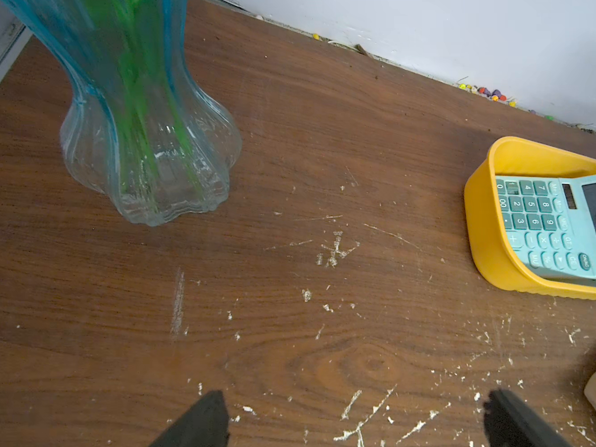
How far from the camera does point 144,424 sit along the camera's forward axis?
0.770 feet

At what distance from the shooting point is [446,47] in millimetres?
408

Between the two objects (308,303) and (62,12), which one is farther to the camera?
(308,303)

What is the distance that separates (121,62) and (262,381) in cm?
21.7

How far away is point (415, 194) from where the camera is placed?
0.337 m

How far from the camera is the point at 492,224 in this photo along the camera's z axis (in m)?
0.272

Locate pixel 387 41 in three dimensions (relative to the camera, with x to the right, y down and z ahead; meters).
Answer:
(0.129, -0.240, 0.417)

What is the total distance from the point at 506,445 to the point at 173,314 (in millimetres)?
245

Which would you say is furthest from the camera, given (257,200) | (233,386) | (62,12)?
(257,200)

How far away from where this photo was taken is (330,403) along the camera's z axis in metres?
0.248

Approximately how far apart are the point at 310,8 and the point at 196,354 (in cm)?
39.9

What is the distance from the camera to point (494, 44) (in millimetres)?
392

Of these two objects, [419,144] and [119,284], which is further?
[419,144]

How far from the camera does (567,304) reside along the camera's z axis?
312 millimetres

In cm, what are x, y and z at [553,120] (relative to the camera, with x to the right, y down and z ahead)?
(42.4, -16.1, 43.7)

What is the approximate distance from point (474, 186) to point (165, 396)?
0.346m

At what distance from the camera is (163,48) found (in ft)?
0.560

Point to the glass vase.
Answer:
(144, 155)
